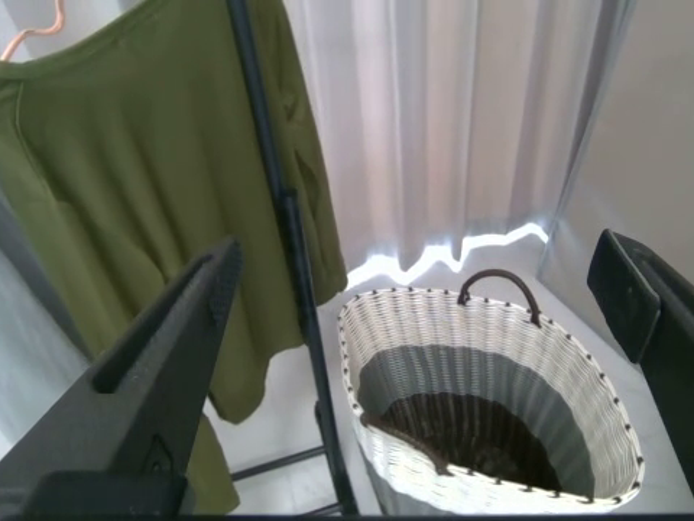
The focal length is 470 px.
Question: Compare the depth of point column 496, row 44 and point column 181, row 175; which is closer to the camera?
Answer: Point column 181, row 175

Question: Could you check which is nearer to the camera, point column 210, row 226 or point column 554, row 61?
Answer: Point column 210, row 226

Question: Camera distance of point column 599, row 343? A rough figure will do. Say it as you would aloud.
Answer: Four feet

